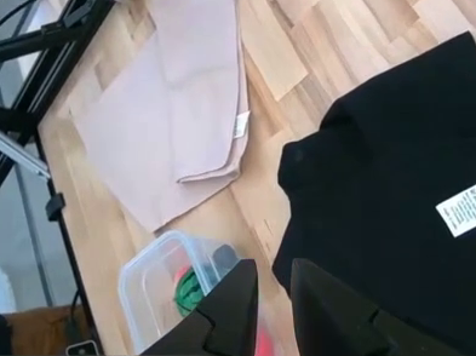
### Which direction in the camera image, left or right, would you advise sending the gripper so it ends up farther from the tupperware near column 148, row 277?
Right

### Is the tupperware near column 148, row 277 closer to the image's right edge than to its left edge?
No

